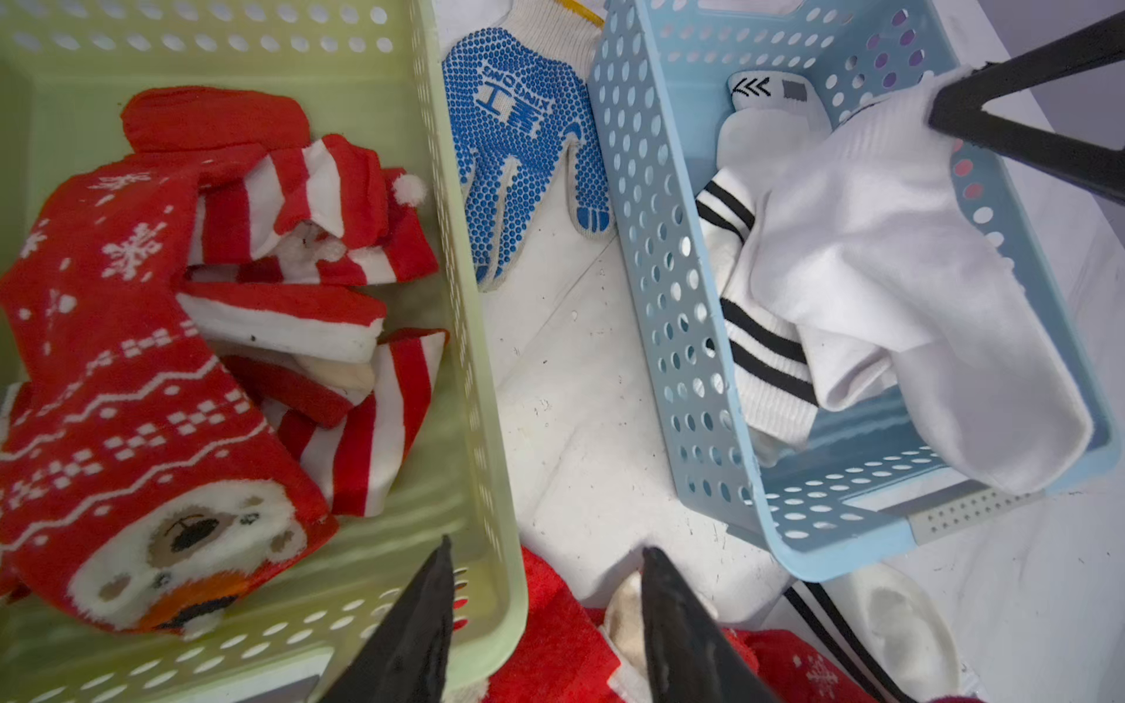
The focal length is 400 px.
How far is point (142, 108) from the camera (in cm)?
19.4
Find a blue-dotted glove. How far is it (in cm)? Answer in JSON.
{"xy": [521, 115], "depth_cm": 25.6}
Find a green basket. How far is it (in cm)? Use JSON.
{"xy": [353, 60], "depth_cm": 23.0}
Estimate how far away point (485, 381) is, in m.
0.14
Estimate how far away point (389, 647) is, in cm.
6.1
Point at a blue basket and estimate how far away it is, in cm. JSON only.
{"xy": [861, 47], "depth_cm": 27.9}
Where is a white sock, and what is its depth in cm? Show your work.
Location: (876, 267)
Opposite edges: (830, 138), (947, 461)
Size in pixels = sqrt((947 - 830)^2 + (461 - 138)^2) = 344 px
True size: about 15.1 cm
Depth = focal length * true size / size in pixels = 400 * 15.1 / 344 = 17.6 cm
